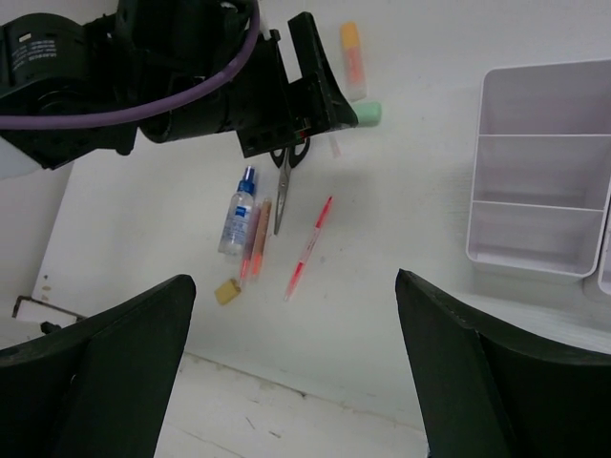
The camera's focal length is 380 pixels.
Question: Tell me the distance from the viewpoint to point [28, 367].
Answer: 6.3 cm.

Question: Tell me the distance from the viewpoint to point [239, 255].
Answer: 53.2 cm.

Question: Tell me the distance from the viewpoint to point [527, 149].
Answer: 31.1 cm.

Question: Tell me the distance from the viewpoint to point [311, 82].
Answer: 31.8 cm.

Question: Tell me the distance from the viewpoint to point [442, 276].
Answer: 40.6 cm.

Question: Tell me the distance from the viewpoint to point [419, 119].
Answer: 46.0 cm.

